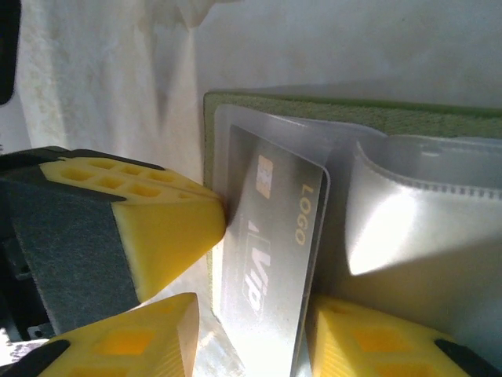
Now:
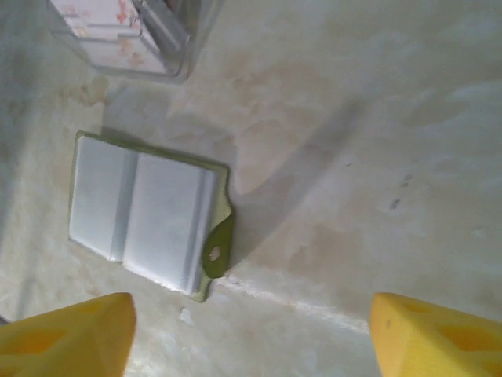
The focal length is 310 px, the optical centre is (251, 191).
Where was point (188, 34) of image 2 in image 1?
out of view
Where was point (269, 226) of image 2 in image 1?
out of view
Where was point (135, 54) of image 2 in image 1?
out of view
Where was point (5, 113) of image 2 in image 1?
[86, 91]
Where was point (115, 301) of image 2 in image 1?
on the gripper
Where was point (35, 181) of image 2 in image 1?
hidden
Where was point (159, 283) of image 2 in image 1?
out of view
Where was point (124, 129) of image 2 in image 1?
[299, 56]
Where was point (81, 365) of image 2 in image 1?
on the gripper
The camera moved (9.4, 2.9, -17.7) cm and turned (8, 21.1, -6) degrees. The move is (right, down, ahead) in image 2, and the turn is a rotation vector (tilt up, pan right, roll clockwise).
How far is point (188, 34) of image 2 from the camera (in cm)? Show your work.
In image 1: out of view, so can't triangulate
Depth ~ 22.9 cm
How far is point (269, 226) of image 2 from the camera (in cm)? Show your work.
In image 1: out of view, so can't triangulate
Depth ~ 20.7 cm
